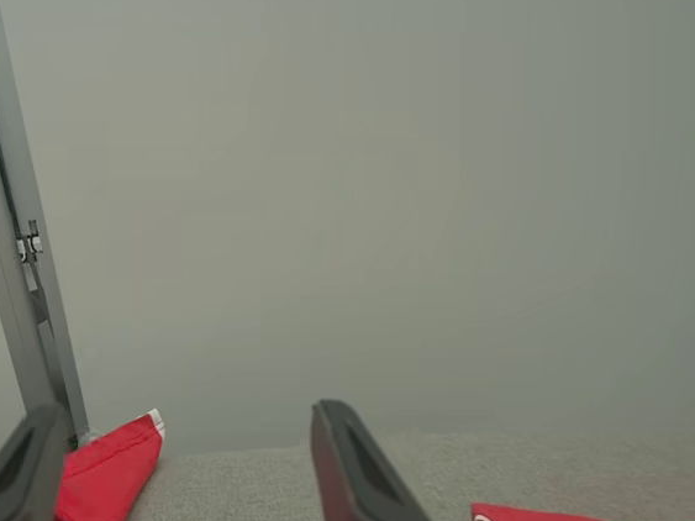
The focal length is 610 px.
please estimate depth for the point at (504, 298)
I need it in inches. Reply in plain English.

The camera is 26.8 inches from the point at (504, 298).

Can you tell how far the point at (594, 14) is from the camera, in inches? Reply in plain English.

About 24.7 inches from the camera.

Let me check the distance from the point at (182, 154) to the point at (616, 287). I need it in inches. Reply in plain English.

About 17.7 inches.

